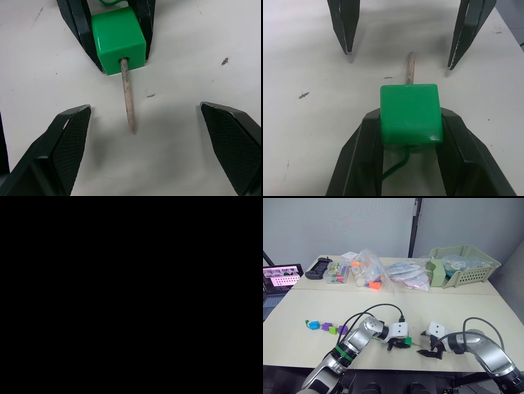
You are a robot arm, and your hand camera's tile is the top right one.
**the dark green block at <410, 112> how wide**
The dark green block at <410, 112> measures 2.8 cm across.

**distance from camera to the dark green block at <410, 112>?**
Measured from the camera, the dark green block at <410, 112> is 7.4 cm away.

